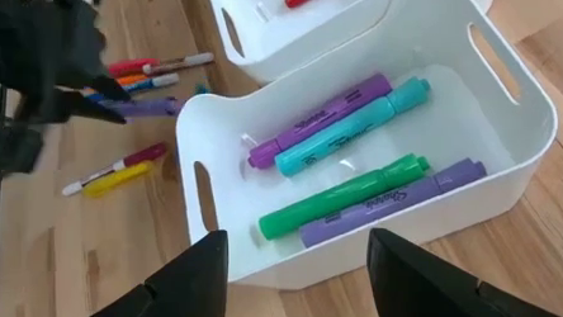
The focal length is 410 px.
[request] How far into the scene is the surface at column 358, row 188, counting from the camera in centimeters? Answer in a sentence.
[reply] The distance between the lens and the surface at column 358, row 188 is 27.4 centimetres.
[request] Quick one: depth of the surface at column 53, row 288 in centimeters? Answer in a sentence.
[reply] Relative to the camera, the surface at column 53, row 288 sits at a depth of 38.4 centimetres.
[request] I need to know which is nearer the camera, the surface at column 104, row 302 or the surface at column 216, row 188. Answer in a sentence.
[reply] Between the surface at column 104, row 302 and the surface at column 216, row 188, the one that comes first in depth is the surface at column 216, row 188.
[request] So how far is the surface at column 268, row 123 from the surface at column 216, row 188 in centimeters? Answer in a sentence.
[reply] Going straight from the surface at column 268, row 123 to the surface at column 216, row 188 covers 6.7 centimetres.
